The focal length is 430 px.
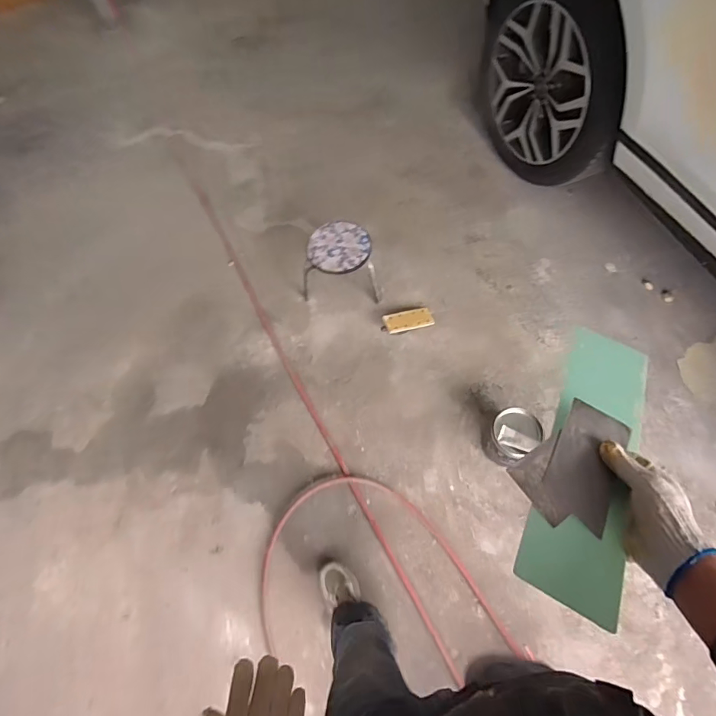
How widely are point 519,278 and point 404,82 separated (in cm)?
133.7

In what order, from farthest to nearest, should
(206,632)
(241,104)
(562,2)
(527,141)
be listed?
1. (241,104)
2. (527,141)
3. (562,2)
4. (206,632)

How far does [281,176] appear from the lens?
6.509 feet

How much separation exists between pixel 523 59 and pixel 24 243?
2.128 m

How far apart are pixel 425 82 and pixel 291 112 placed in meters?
0.715

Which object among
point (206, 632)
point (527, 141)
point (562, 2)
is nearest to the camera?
point (206, 632)

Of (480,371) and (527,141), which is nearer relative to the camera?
(480,371)

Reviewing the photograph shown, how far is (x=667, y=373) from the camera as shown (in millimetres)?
1473

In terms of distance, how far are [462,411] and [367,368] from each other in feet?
1.182

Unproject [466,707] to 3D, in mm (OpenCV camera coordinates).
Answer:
(106, 340, 420)

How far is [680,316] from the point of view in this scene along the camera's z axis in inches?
66.78

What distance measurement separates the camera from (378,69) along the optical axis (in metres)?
2.296

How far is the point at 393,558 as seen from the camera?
4.191ft

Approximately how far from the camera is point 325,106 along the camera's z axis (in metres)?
2.331

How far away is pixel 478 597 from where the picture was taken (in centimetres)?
123.5

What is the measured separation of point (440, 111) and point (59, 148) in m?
1.932

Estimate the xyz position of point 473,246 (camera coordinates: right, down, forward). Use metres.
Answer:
(0.465, -0.447, 1.736)

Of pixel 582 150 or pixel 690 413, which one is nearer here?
pixel 690 413

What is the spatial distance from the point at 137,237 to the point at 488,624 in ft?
6.409

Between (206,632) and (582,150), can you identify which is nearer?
(206,632)

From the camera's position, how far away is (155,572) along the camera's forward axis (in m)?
1.300

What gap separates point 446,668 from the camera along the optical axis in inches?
45.68

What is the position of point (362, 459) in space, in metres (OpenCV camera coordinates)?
(0.016, 0.332, 1.405)
